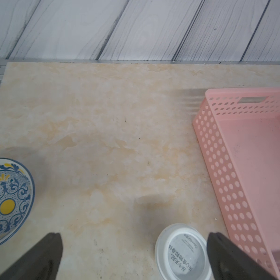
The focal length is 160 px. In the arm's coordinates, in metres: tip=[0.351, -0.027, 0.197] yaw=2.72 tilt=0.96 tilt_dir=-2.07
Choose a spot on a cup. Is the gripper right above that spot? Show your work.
Cup: pixel (183, 252)
Going straight down, the gripper lands at: (117, 235)
Gap right in the picture ≈ 0.083 m
Gap up in the picture ≈ -0.018 m
Picture right, in the arm's axes = (cos(yaw), sin(yaw)) = (cos(2.72), sin(2.72)) = (-0.912, 0.409)
Picture up, in the arm's axes = (-sin(yaw), cos(yaw)) = (-0.409, -0.912)
Move = gap right · picture right + gap up · picture up = 0.083 · (-0.912, 0.409) + (-0.018) · (-0.409, -0.912) = (-0.068, 0.050) m
Goal = tip + move = (0.351, -0.027) + (-0.068, 0.050) = (0.283, 0.023) m
Distance to move = √((-0.068)² + 0.050²) = 0.084 m
Lined up (within 0.02 m)? 0.084 ≥ 0.02, so no
